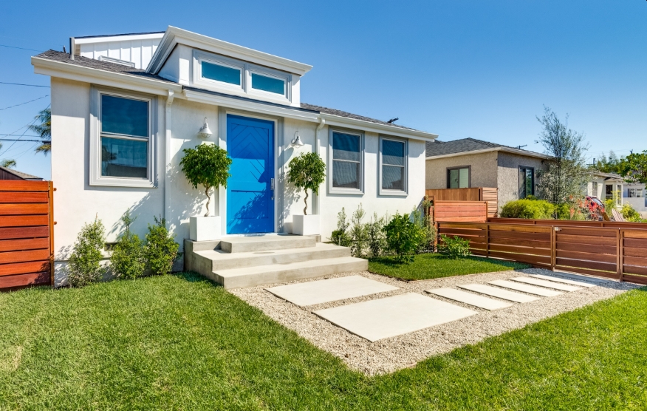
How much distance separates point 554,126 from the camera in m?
15.0

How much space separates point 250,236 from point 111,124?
3.10 meters

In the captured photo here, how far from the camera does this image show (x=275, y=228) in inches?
272

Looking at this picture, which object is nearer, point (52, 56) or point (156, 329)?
point (156, 329)

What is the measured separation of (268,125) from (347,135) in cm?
212

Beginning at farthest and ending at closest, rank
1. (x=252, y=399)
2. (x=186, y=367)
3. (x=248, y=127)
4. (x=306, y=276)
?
(x=248, y=127) > (x=306, y=276) > (x=186, y=367) > (x=252, y=399)

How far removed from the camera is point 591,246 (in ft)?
20.2

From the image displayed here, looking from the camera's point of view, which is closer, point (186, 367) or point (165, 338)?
point (186, 367)

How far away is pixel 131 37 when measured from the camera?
12.5m

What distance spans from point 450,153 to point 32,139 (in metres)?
26.7

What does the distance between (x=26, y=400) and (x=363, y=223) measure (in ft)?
22.3

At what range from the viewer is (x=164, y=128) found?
5688mm

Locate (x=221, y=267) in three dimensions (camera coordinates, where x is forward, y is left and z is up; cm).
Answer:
(491, 159, -97)

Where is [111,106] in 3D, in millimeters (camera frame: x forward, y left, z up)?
(5266, 3567, 1656)

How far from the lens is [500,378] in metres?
2.23

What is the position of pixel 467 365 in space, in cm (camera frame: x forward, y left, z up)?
(241, -111, -123)

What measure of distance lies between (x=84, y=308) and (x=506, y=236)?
8.14 meters

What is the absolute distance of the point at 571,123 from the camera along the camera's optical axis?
579 inches

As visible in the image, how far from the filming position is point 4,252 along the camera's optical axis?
443 centimetres

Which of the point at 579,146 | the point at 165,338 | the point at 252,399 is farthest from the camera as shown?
the point at 579,146

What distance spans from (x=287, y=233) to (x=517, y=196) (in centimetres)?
1218

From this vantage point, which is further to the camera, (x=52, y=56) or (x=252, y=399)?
(x=52, y=56)

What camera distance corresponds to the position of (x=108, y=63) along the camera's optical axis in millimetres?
6605
